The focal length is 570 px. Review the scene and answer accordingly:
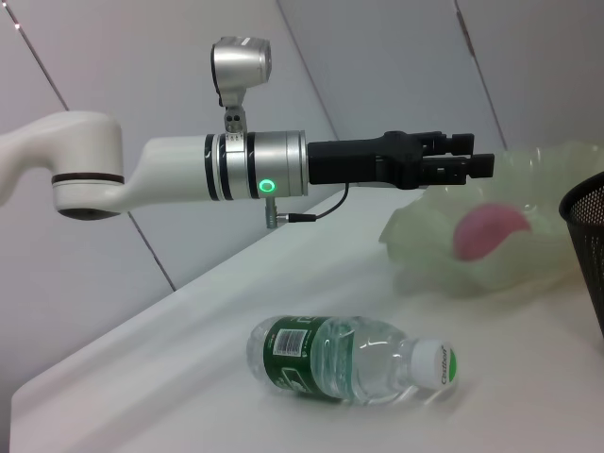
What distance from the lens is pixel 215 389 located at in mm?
547

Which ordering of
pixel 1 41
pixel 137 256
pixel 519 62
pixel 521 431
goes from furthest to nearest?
pixel 137 256, pixel 1 41, pixel 519 62, pixel 521 431

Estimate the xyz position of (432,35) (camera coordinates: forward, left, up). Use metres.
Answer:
(0.641, -0.138, 0.214)

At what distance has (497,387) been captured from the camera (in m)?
0.381

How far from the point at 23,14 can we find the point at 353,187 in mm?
563

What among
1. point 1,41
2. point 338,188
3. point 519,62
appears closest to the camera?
point 519,62

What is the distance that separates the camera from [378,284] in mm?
598

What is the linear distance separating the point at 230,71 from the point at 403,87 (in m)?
0.374

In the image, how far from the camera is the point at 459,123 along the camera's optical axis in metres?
0.684

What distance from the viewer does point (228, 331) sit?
2.150 ft

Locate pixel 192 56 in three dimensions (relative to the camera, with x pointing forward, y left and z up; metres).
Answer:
(0.868, 0.176, 0.259)

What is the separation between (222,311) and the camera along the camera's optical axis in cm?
72.1

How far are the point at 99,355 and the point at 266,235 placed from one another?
0.315 metres

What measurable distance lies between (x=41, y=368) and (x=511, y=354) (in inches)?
26.50

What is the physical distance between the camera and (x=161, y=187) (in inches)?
18.00

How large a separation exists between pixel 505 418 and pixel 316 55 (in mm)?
683

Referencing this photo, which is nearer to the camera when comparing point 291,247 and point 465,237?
point 465,237

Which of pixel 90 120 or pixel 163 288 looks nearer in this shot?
pixel 90 120

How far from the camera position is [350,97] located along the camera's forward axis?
0.881 metres

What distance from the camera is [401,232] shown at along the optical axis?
58.9 centimetres

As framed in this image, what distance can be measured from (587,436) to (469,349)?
122 mm

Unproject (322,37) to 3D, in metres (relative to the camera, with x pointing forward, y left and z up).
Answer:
(0.858, -0.021, 0.284)
